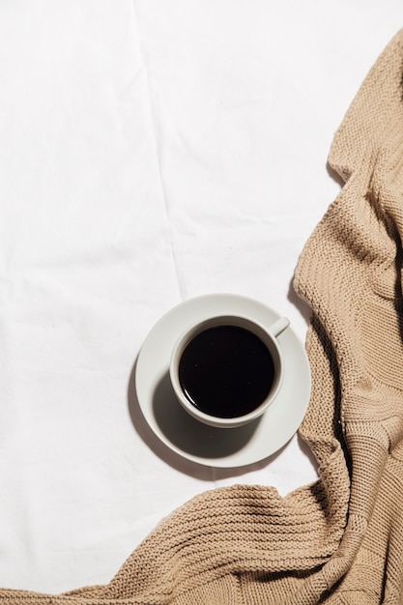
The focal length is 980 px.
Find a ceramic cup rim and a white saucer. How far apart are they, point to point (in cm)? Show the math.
Ceramic cup rim: pixel (227, 322), depth ≈ 80.6 cm
White saucer: pixel (205, 435), depth ≈ 82.6 cm
Offset in the image plane ≈ 9.7 cm
Depth offset = 82.6 − 80.6 = 2.0 cm
Distance = √(offset in the image plane² + depth offset²) = √(9.7² + 2.0²) = 9.9 cm
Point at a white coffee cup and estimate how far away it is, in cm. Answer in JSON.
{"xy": [228, 368], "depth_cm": 80.5}
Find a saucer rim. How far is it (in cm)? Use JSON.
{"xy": [198, 314], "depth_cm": 83.8}
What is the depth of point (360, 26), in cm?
92.9
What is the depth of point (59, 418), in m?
0.84
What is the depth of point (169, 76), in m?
0.91
